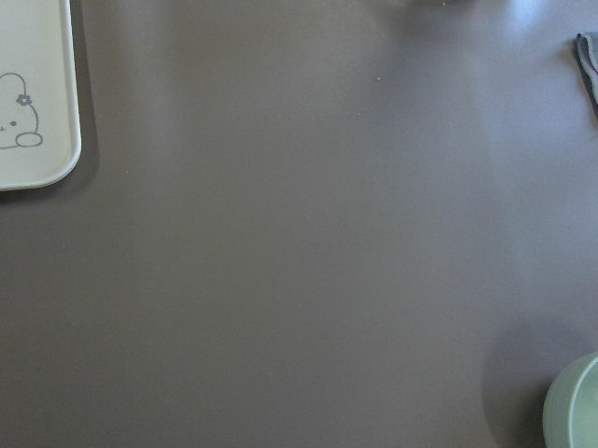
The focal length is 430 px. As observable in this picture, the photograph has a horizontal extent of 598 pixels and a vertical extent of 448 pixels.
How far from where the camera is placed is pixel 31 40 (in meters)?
0.346

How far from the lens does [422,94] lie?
0.425 m

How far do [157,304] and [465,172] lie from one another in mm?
302

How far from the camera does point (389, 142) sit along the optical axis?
40.4 centimetres

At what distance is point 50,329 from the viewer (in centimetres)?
30.5

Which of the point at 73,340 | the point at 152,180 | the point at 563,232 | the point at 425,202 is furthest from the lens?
the point at 563,232

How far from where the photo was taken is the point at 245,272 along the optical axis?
346 millimetres

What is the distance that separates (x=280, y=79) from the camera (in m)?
0.392

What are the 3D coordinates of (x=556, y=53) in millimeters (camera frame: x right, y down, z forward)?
(285, -192, 479)

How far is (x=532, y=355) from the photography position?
0.389 meters

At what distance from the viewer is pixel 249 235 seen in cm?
35.4

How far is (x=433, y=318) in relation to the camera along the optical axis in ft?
1.230

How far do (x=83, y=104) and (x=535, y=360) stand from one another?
0.444 m

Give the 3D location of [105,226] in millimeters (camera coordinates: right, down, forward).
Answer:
(-147, 0, 329)

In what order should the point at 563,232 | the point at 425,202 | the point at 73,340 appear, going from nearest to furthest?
the point at 73,340, the point at 425,202, the point at 563,232

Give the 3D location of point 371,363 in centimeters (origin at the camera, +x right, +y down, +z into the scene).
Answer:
(5.8, 11.2, 35.4)

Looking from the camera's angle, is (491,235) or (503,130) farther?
(503,130)

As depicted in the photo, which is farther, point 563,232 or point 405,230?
point 563,232

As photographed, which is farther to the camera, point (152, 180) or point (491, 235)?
point (491, 235)

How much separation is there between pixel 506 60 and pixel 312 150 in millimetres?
248

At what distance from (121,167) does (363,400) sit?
10.44 inches

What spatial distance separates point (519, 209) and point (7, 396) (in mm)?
449

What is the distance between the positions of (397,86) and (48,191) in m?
0.318
